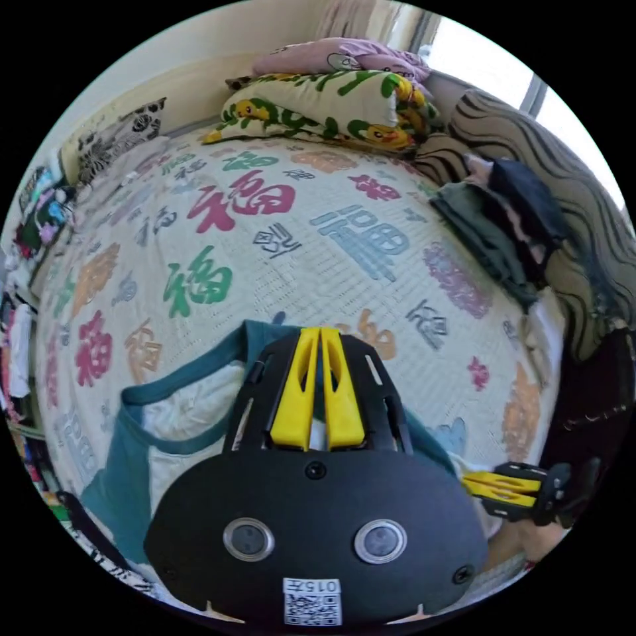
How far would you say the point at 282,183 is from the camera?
43.4 cm

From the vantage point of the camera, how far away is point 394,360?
278 millimetres

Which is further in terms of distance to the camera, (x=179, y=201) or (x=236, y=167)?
(x=236, y=167)

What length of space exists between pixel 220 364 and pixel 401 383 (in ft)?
0.89

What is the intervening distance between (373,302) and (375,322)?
37 mm

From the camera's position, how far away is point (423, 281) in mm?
352

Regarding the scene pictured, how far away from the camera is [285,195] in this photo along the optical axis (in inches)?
16.16

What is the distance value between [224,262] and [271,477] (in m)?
0.35

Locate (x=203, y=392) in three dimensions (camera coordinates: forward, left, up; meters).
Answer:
(0.228, 0.167, -0.098)

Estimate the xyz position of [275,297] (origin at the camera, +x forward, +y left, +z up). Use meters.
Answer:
(0.295, 0.071, 0.043)

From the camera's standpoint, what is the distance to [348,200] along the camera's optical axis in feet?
1.42

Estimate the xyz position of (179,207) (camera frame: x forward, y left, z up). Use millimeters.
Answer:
(371, 396, 330)

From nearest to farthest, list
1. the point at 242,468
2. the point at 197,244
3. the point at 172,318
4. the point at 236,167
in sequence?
the point at 242,468, the point at 172,318, the point at 197,244, the point at 236,167

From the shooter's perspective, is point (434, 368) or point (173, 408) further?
point (434, 368)

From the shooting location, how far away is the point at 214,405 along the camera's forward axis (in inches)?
8.82

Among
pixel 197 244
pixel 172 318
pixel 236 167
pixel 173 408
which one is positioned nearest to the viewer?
pixel 173 408

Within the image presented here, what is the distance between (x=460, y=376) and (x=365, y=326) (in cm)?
20.9

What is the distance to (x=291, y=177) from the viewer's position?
453 mm

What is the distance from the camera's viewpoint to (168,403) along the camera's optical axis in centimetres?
21.4

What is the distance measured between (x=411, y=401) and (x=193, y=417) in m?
0.33

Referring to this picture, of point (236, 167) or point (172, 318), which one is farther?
point (236, 167)

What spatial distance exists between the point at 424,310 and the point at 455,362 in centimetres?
11.6

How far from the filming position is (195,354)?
246 mm
